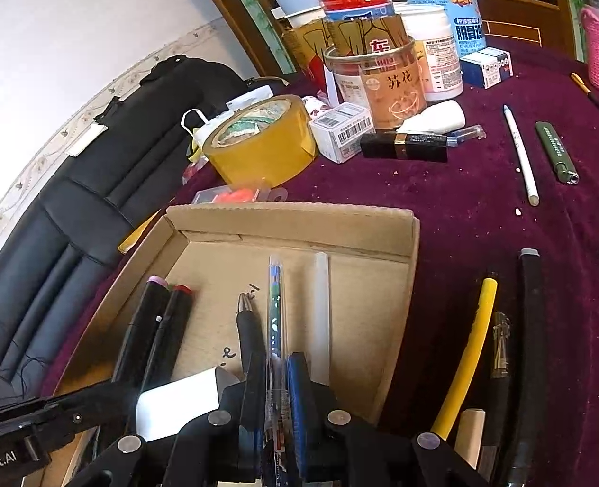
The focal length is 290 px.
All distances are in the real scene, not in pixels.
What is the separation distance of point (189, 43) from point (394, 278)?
5.565ft

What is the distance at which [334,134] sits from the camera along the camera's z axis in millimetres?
229

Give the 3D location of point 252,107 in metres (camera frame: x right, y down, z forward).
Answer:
(-0.048, -0.152, 0.295)

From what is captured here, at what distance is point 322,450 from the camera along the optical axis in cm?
6.4

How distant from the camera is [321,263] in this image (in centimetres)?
17.9

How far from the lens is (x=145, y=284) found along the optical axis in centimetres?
22.0

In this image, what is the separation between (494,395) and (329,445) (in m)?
0.085

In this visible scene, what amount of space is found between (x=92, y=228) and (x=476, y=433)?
1107 mm

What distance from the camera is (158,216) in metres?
0.316

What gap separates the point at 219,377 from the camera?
0.405 ft

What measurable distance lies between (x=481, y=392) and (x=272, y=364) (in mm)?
99

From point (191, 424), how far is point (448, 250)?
15.9cm

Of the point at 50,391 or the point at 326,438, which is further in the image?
the point at 50,391

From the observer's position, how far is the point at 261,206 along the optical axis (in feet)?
0.608

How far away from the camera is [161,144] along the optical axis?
1017mm

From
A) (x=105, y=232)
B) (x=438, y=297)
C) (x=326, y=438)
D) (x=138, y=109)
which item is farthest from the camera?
(x=138, y=109)

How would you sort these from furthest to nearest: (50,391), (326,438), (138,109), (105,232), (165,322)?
1. (138,109)
2. (105,232)
3. (50,391)
4. (165,322)
5. (326,438)

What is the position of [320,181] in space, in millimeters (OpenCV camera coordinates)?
(18, -53, 244)

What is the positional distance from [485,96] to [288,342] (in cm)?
33.1

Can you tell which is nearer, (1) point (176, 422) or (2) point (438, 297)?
(1) point (176, 422)

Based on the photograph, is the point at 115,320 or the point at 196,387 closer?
the point at 196,387

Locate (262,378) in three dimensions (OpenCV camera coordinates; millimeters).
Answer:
(-12, 47, 93)

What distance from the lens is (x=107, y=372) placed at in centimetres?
18.1
